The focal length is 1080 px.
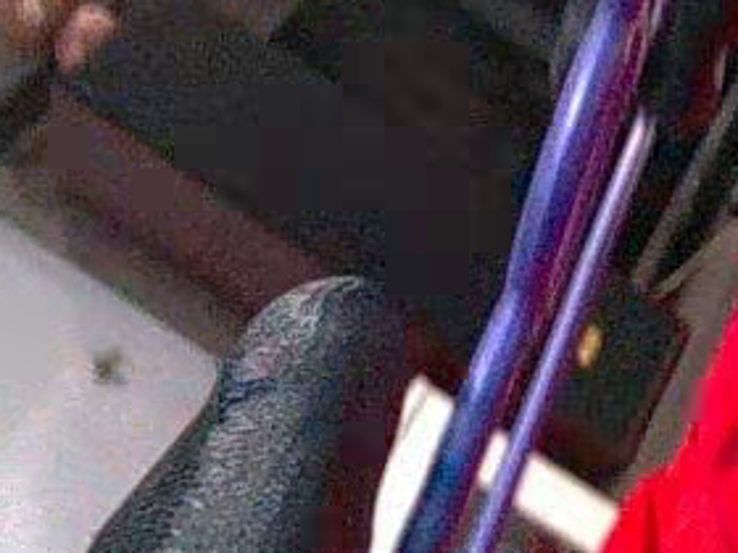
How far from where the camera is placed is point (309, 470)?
0.236 ft

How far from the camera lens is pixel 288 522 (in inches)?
2.67

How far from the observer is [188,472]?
71 millimetres

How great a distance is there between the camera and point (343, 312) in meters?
0.089
